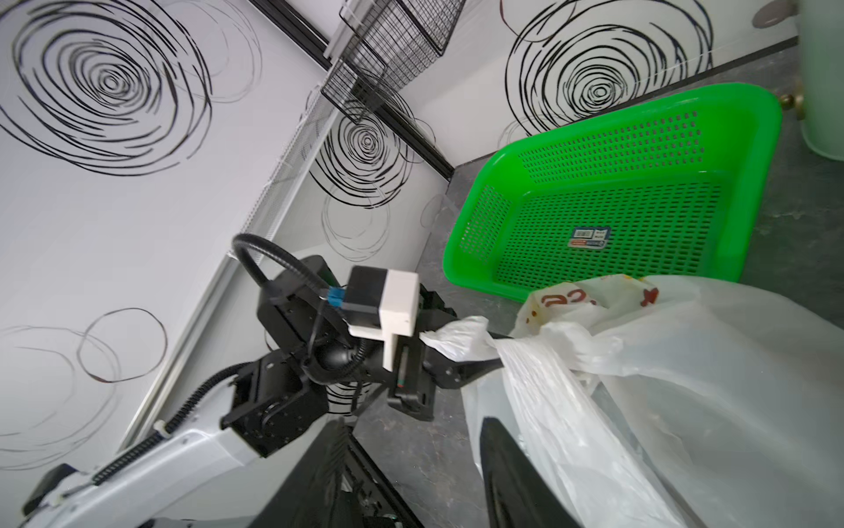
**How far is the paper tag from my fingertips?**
44.4 cm.

